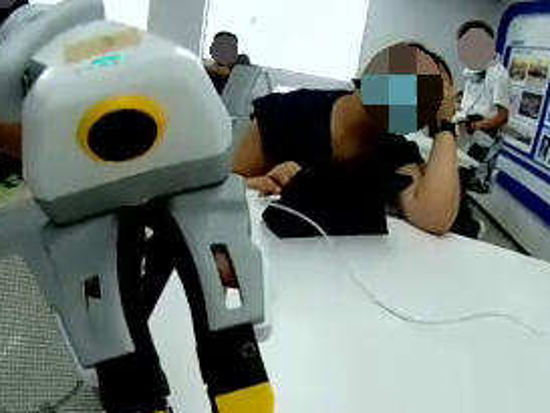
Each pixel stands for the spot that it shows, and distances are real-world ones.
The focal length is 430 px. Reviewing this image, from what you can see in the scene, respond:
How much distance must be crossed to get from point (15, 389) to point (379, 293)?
448 millimetres

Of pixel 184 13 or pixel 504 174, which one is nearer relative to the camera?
pixel 504 174

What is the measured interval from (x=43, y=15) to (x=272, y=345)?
1.170 feet

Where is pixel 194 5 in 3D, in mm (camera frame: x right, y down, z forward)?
(-791, -2290, 4296)

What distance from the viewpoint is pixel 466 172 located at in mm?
2410

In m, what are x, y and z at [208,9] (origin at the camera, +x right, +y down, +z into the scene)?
(-0.643, -2.228, 4.313)

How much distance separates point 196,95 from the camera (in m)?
0.13

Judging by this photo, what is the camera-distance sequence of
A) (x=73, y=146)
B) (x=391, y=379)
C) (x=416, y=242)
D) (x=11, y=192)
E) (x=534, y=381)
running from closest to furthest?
(x=73, y=146) → (x=391, y=379) → (x=534, y=381) → (x=416, y=242) → (x=11, y=192)

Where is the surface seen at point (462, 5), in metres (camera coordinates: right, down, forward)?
(2.097, -2.393, 4.086)

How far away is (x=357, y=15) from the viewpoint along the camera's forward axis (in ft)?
13.90

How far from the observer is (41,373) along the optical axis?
0.27 m

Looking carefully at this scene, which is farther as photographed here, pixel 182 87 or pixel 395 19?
pixel 395 19

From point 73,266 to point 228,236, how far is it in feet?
0.20

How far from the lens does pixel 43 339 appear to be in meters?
0.28

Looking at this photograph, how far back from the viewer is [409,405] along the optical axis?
35.4 centimetres

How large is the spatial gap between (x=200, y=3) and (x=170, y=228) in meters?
4.78

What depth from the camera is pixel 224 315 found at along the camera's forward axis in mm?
146

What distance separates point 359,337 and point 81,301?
36.2cm

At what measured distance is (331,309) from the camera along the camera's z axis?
1.606 ft

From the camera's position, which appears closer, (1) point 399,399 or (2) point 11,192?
(1) point 399,399

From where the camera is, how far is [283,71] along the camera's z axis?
4480 mm

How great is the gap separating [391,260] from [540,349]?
0.27 metres

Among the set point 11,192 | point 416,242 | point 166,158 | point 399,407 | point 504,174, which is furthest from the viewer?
point 504,174
